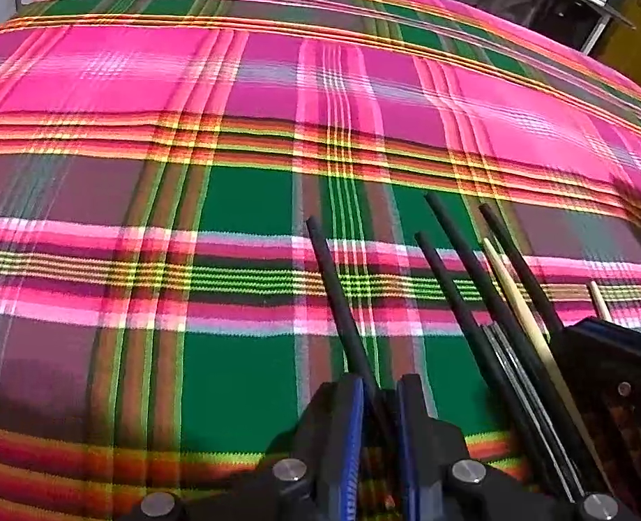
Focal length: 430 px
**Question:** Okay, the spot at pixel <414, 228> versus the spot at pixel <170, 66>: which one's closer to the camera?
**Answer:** The spot at pixel <414, 228> is in front.

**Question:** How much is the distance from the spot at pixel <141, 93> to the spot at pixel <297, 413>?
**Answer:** Roughly 17.1 centimeters.

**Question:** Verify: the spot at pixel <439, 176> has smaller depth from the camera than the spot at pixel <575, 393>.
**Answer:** no

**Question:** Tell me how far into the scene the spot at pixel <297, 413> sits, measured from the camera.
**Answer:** It's 12.0 centimeters away.

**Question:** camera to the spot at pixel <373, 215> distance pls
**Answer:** The camera is 17.3 centimeters from the spot at pixel <373, 215>.

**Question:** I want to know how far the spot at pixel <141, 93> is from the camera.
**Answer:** It's about 19.3 centimeters away.

